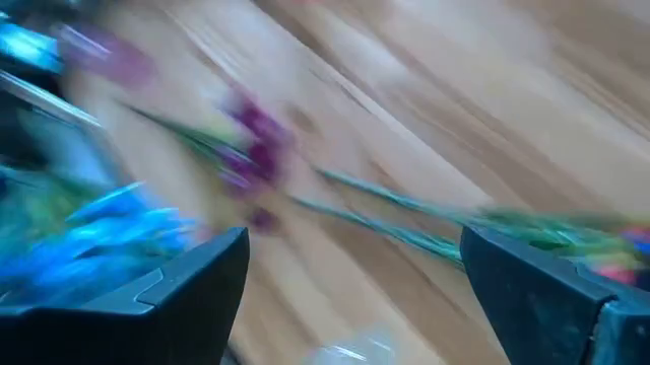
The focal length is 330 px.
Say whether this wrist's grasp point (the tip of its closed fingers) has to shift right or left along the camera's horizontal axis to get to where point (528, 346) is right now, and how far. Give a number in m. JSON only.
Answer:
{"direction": "right", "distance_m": 0.036}

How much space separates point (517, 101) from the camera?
276 mm

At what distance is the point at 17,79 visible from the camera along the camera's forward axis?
52.1 centimetres

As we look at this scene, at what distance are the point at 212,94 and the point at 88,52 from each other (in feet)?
1.10

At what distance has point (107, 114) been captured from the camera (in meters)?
0.55

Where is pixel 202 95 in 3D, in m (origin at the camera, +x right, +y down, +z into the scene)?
(-0.176, -0.119, 0.450)

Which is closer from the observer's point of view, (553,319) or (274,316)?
(553,319)

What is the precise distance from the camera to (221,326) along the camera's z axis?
0.09 meters

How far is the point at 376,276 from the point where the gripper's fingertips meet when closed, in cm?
22.6

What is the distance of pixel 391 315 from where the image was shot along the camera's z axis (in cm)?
31.0

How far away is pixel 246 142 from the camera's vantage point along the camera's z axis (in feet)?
1.33

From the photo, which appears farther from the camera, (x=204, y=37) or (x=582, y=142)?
(x=204, y=37)

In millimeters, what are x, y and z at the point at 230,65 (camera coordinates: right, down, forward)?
(-133, -153, 430)

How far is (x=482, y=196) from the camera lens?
0.929 feet

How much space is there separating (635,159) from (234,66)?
41.7cm

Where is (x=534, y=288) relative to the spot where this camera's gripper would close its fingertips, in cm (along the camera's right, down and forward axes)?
(3.5, 0.5, -3.5)

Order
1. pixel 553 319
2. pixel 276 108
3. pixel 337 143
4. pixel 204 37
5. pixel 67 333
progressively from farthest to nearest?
pixel 204 37 > pixel 276 108 > pixel 337 143 > pixel 553 319 > pixel 67 333

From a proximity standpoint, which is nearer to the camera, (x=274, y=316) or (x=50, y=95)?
(x=274, y=316)

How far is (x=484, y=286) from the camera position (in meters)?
0.09

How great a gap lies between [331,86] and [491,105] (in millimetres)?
161

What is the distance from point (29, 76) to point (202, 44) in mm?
324

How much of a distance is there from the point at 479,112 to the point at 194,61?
1.255 feet

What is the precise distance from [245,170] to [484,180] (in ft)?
0.87

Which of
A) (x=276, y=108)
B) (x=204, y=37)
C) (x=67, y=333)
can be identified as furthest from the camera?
(x=204, y=37)

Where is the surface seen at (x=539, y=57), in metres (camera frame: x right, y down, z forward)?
(0.172, -0.104, 0.271)

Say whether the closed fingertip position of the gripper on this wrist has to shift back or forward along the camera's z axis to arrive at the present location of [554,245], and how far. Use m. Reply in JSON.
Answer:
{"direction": "forward", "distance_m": 0.144}

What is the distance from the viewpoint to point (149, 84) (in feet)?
1.66
